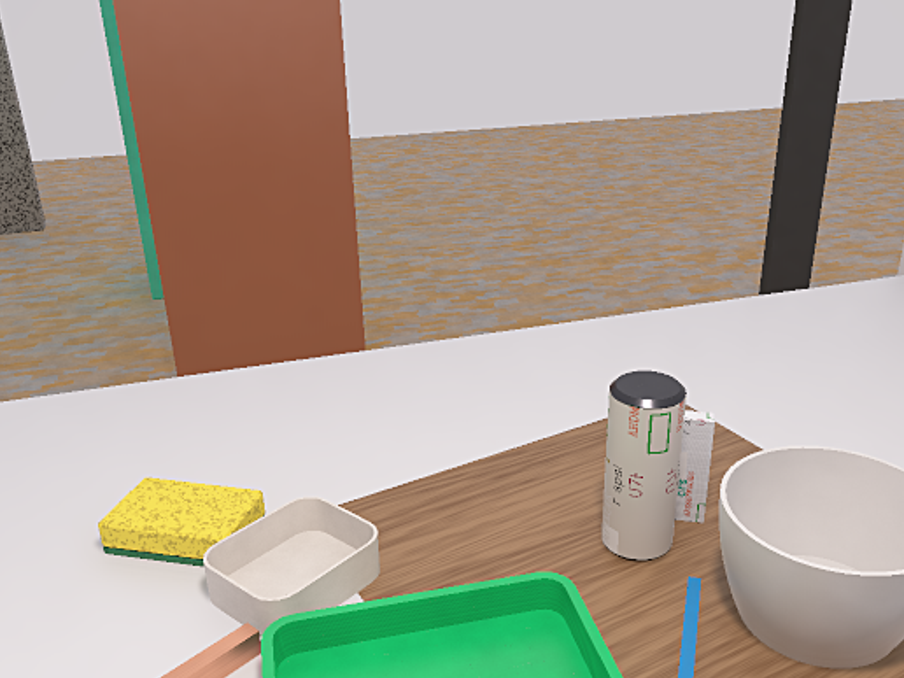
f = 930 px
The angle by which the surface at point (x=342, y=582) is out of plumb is 0 deg.
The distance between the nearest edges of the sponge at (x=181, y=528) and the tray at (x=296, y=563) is 0.6 cm.
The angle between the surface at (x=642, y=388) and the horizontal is 0 deg.
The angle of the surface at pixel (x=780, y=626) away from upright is 17 deg.
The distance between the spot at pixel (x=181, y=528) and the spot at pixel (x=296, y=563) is 8.7 cm.
